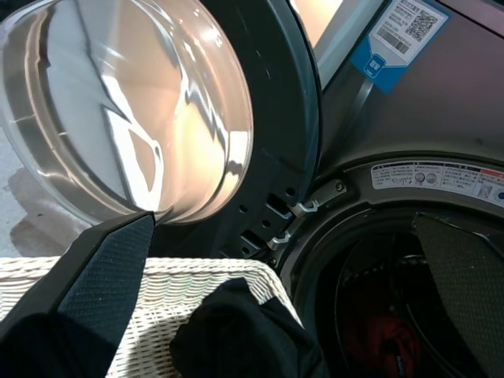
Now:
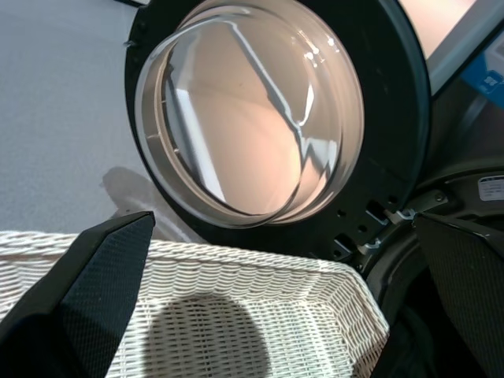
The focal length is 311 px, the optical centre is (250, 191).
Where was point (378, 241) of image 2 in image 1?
[288, 235]
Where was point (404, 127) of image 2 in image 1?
[291, 115]
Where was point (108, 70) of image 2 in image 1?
hidden
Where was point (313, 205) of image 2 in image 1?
[212, 203]
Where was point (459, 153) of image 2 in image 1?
[353, 141]
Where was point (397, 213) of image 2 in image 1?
[298, 205]
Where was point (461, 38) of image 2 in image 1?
[346, 19]
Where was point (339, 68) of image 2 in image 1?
[217, 51]
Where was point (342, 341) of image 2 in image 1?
hidden
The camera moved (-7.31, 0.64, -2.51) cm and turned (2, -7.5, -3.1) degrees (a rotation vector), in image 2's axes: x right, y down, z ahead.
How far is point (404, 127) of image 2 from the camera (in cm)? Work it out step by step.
In image 1: (291, 115)
Lens distortion: small
Corrected for the turn = (291, 115) rotated by (-2, 7.5, 3.1) degrees = (337, 128)
Shift in x = 337 - 404 = -67 px
Pixels from centre = 337 - 250 = 87 px
Depth = (focal length · move right - pixels from centre · move ahead) / shift = (311 · (-7.31) - 87 · (-2.51)) / (-67) = (-2273.41 - (-218.37)) / (-67) = -2055.04 / (-67) = 30.7 cm
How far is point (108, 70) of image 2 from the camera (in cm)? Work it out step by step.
In image 1: hidden, so can't triangulate
Estimated depth ≈ 104.9 cm
